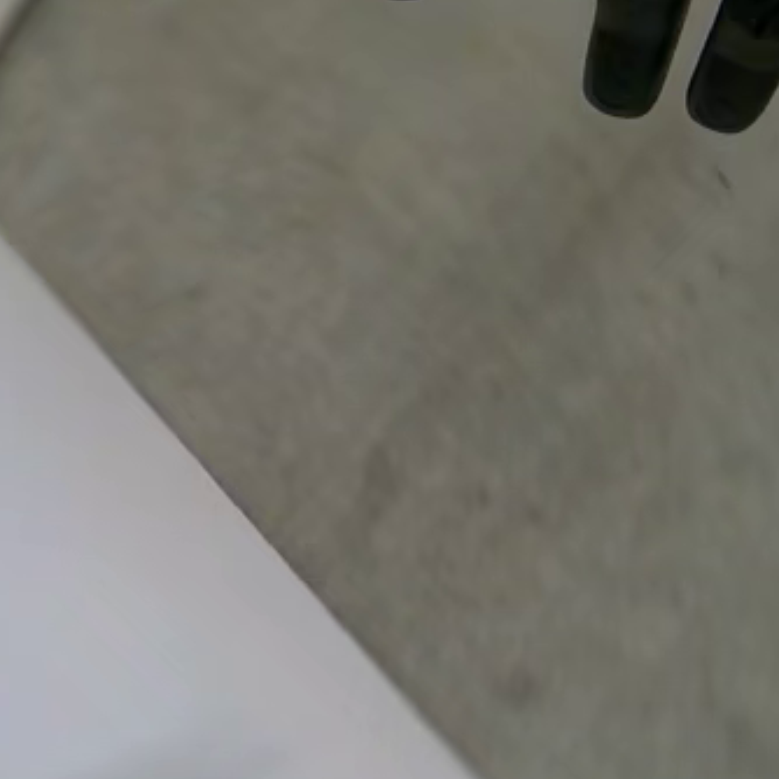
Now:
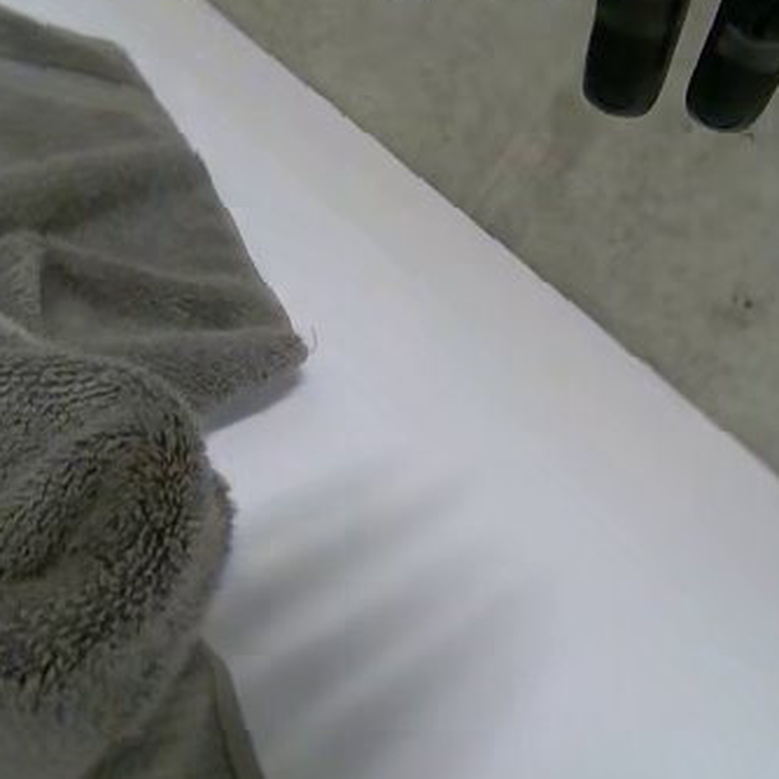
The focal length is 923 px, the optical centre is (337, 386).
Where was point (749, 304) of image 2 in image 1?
[528, 683]
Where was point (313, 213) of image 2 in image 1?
[110, 559]
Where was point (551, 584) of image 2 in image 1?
out of view
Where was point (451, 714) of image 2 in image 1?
out of view
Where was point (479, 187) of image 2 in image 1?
[290, 523]
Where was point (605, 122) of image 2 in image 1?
[411, 485]
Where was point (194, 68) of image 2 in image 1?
[21, 379]
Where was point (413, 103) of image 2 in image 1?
[237, 431]
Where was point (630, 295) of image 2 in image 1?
[422, 655]
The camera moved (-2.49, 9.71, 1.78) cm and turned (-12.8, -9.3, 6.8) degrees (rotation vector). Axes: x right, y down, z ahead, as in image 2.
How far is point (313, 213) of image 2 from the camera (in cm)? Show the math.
Match in image 1: (110, 559)
Lens distortion: small
Corrected for the turn = (110, 559) rotated by (12.8, 9.3, -6.8) degrees = (276, 365)
Shift in y = 365 − 213 = 152 px
Pixels from centre = 365 − 386 = -21 px
Depth = (focal length × move down − pixels from centre × move ahead) / shift = (923 × 9.71 − (-21) × 1.78) / 152 = (8962.33 − (-37.38)) / 152 = 8999.71 / 152 = 59.2 cm
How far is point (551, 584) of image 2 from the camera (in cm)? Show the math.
Match in image 1: out of view, so can't triangulate
Estimated depth ≈ 40.7 cm
